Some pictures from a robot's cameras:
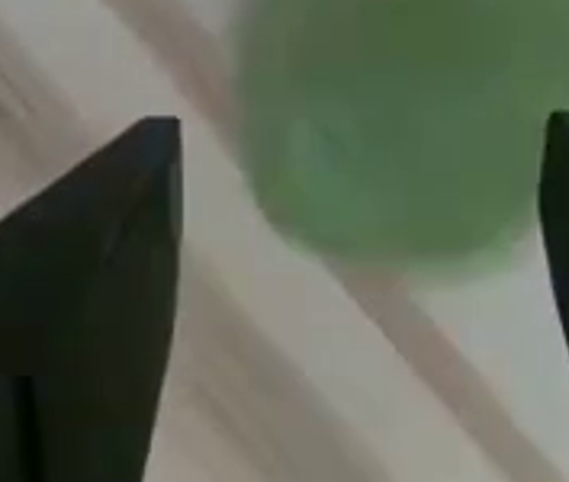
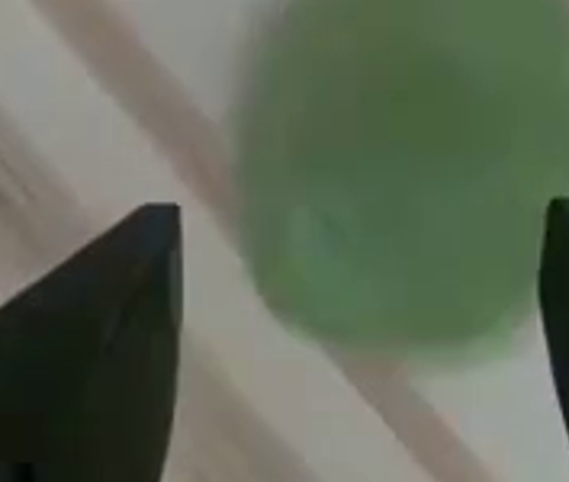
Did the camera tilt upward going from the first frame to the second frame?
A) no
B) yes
B
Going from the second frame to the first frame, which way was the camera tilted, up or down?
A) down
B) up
A
